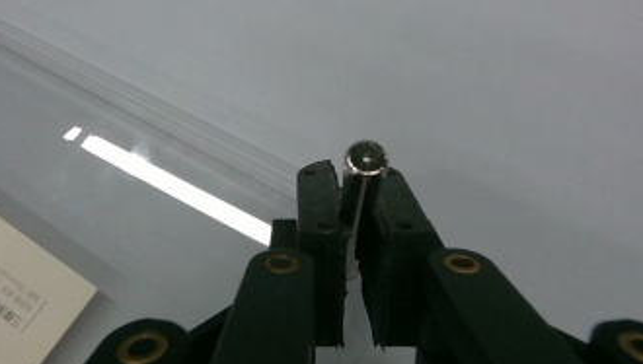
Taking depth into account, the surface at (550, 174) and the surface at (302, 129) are 3.2 inches apart.
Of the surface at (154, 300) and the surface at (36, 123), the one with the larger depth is the surface at (36, 123).
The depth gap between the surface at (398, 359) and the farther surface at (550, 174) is 1.8 inches.
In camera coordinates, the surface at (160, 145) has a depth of 5.5 inches.
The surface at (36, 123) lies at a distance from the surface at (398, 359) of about 5.4 inches.
